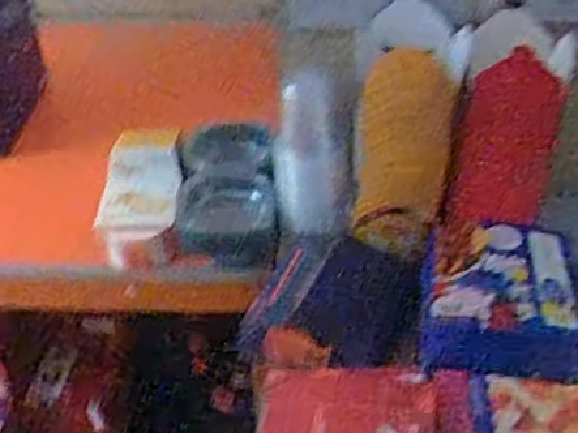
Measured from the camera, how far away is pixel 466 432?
777 millimetres

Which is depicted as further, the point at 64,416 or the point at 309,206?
the point at 64,416

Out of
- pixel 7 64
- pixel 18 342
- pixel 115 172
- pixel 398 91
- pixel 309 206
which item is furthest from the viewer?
pixel 18 342

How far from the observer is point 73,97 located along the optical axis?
1.453 metres

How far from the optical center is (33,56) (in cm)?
132.7

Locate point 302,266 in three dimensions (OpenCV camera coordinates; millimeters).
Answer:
(17, 65, 1054)

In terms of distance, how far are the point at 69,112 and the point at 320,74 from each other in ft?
2.119

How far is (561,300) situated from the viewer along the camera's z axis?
919mm

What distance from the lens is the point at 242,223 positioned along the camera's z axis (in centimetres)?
107.1

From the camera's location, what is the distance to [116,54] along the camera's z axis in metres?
1.355

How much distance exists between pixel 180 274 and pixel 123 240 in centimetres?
9.0

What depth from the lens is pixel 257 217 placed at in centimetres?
107.2

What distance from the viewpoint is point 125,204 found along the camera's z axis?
1.096 meters

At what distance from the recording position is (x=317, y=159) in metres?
0.967

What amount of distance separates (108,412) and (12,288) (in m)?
0.520

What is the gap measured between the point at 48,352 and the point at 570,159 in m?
0.974

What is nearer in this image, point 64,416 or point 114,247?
point 114,247

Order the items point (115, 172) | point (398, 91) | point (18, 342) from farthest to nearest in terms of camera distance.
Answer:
1. point (18, 342)
2. point (115, 172)
3. point (398, 91)

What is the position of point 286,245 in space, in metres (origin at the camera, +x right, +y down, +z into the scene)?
(-0.003, 0.038, 1.051)

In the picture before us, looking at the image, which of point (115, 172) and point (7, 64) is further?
point (7, 64)

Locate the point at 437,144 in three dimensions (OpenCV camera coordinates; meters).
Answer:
(0.178, -0.087, 0.977)

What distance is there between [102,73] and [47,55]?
0.107 m

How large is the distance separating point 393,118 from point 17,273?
0.532 metres
